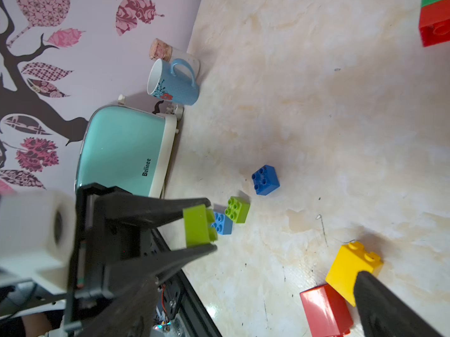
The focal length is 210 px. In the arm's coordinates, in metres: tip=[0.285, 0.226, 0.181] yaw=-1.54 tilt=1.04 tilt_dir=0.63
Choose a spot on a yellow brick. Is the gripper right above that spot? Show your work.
Yellow brick: at (354, 260)
Going straight down, the gripper lands at: (374, 264)
Offset right in the picture ≈ -0.007 m
Offset up in the picture ≈ 0.004 m
Picture right, in the arm's axes = (cos(yaw), sin(yaw)) = (cos(-1.54), sin(-1.54)) = (0.031, -1.000)
Picture up, in the arm's axes = (-sin(yaw), cos(yaw)) = (1.000, 0.031)
Move = offset right × picture right + offset up × picture up = -0.007 × (0.031, -1.000) + 0.004 × (1.000, 0.031) = (0.004, 0.007) m
Target = tip + move = (0.285, 0.226) + (0.004, 0.007) = (0.289, 0.233) m
Distance to move = √(0.004² + 0.007²) = 0.008 m
Lined up (within 0.02 m)? 0.008 < 0.02, so yes
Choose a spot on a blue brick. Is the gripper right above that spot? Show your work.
Blue brick: at (264, 177)
Going straight down, the gripper lands at: (374, 264)
Offset right in the picture ≈ -0.125 m
Offset up in the picture ≈ 0.104 m
Picture right, in the arm's axes = (cos(yaw), sin(yaw)) = (cos(-1.54), sin(-1.54)) = (0.031, -1.000)
Picture up, in the arm's axes = (-sin(yaw), cos(yaw)) = (1.000, 0.031)
Move = offset right × picture right + offset up × picture up = -0.125 × (0.031, -1.000) + 0.104 × (1.000, 0.031) = (0.100, 0.128) m
Target = tip + move = (0.285, 0.226) + (0.100, 0.128) = (0.385, 0.354) m
Distance to move = √(0.100² + 0.128²) = 0.162 m
Lined up (within 0.02 m)? 0.162 ≥ 0.02, so no
